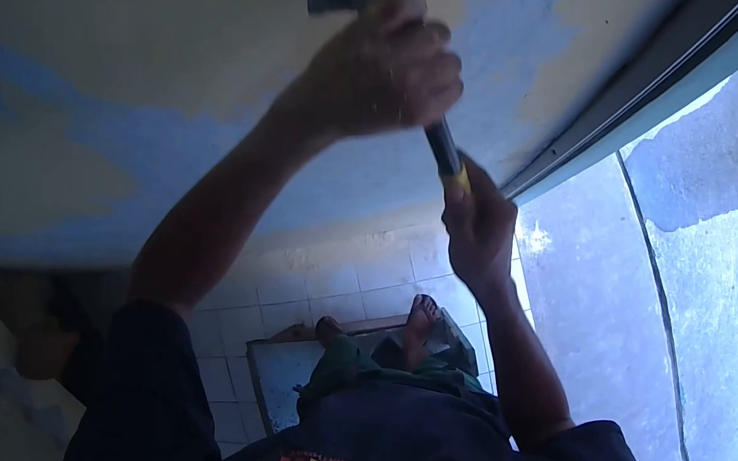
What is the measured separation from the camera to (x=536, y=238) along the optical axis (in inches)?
87.69

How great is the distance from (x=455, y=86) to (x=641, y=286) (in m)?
2.736

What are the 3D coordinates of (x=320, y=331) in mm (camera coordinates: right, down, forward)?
(-191, 404, 1476)

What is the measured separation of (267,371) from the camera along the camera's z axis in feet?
5.121

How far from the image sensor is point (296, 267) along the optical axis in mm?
2258

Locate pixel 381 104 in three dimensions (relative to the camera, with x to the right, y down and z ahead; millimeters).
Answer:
(7, -75, 219)

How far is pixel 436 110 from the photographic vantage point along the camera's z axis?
229 mm

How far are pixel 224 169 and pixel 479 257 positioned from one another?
233mm

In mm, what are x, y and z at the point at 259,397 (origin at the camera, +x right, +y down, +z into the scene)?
(-492, 763, 1556)

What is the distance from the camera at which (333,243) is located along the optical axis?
2.147 m

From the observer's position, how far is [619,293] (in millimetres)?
2173

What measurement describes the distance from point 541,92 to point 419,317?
1050mm

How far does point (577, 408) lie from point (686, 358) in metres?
1.181

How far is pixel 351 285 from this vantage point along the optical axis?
2.232 m

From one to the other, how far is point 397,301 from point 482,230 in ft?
5.890

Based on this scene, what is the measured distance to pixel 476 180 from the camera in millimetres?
315

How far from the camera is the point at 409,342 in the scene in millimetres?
1329
